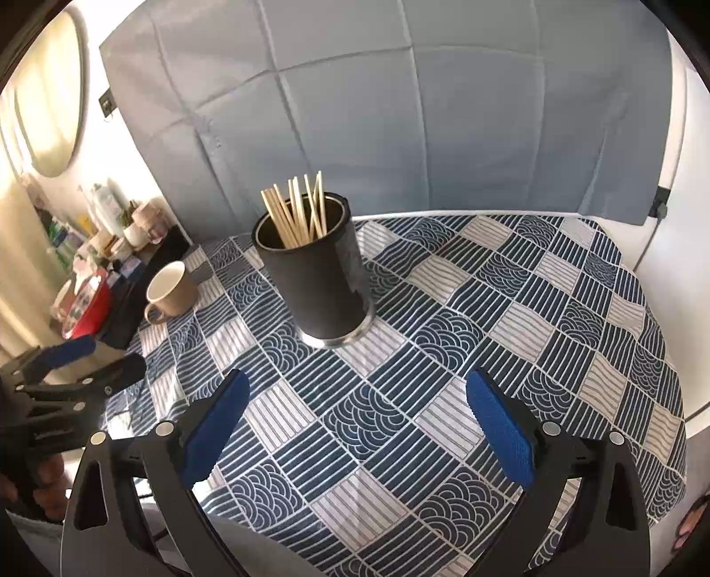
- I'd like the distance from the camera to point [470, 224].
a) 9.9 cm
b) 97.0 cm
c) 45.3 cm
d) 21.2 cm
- c
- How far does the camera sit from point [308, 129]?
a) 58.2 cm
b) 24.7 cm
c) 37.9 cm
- c
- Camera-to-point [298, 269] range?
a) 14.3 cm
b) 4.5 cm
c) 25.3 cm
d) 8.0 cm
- c
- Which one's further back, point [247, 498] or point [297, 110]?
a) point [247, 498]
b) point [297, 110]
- b
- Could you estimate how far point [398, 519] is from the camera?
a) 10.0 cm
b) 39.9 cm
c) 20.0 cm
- c
